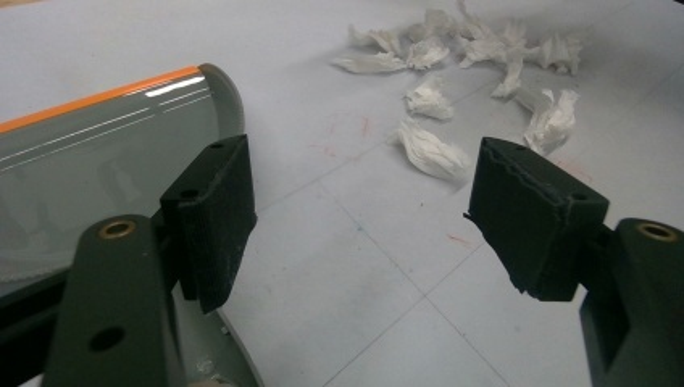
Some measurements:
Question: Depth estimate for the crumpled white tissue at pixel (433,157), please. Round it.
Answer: The image puts the crumpled white tissue at pixel (433,157) at a depth of 23 cm.

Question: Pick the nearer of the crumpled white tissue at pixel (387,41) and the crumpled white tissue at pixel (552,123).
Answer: Of the crumpled white tissue at pixel (387,41) and the crumpled white tissue at pixel (552,123), the shallower in depth is the crumpled white tissue at pixel (552,123).

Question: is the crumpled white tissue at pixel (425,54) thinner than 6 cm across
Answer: Yes

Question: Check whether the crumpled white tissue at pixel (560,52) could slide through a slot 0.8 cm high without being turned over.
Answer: No

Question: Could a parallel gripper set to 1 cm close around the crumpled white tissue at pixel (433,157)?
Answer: No

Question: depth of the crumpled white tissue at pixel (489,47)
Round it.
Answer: From the viewpoint of this photo, the crumpled white tissue at pixel (489,47) is 33 cm away.

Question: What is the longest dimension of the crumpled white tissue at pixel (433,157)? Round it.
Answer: At its longest, the crumpled white tissue at pixel (433,157) measures roughly 5 cm.

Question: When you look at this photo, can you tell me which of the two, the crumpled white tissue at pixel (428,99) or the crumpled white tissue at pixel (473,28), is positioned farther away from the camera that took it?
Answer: Between the crumpled white tissue at pixel (428,99) and the crumpled white tissue at pixel (473,28), the object deeper in the scene is the crumpled white tissue at pixel (473,28).

